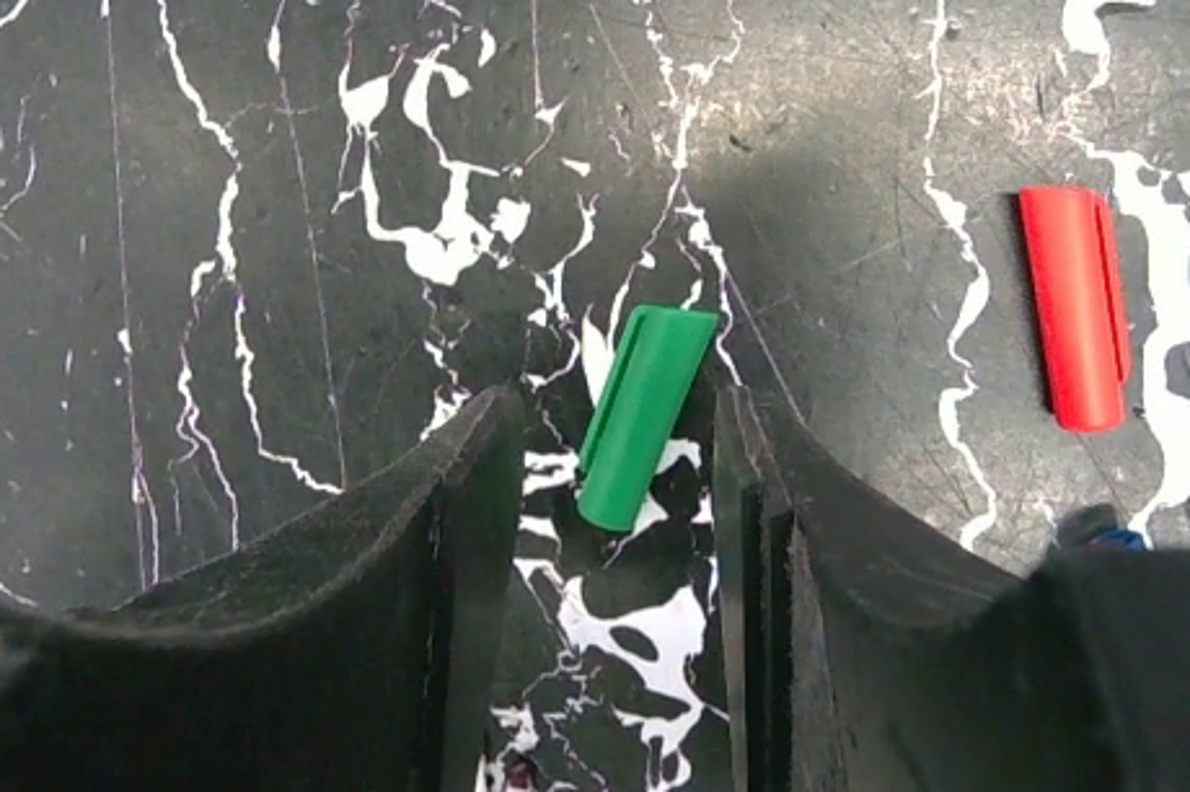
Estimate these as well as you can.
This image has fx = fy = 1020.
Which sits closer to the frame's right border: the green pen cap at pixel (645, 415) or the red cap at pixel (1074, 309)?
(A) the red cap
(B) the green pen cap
(A)
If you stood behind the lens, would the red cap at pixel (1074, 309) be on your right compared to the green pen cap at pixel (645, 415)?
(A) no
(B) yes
(B)
